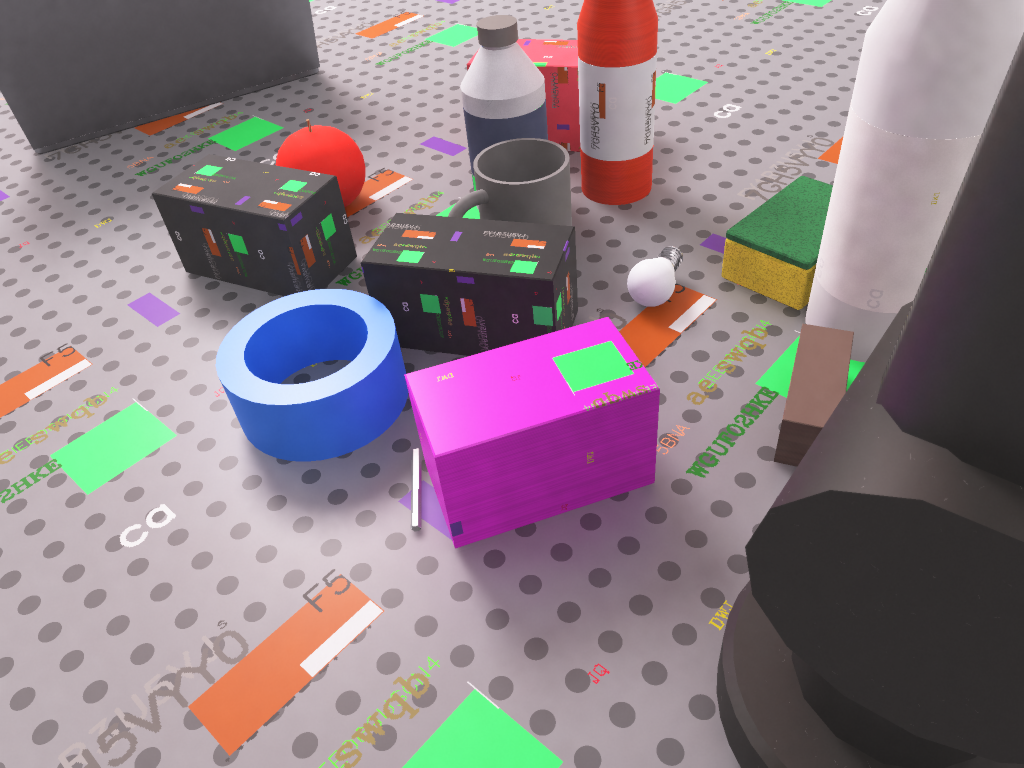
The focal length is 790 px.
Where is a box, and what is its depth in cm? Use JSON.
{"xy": [535, 428], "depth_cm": 38.2}
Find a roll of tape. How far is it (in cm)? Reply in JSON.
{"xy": [328, 402], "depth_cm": 45.1}
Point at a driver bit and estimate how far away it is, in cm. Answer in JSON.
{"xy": [416, 490], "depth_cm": 44.8}
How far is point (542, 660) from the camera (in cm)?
37.2
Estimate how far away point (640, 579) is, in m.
0.399
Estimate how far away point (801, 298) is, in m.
0.534
